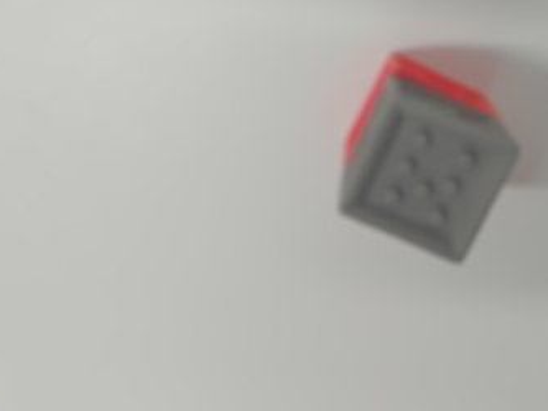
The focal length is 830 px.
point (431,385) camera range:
46.8 centimetres
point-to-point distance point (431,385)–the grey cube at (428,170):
18.3 centimetres
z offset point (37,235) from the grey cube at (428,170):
13.9 centimetres
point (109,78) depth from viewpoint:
43.6 centimetres
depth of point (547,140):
42.1 centimetres
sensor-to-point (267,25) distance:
42.0 centimetres
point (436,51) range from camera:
41.4 centimetres
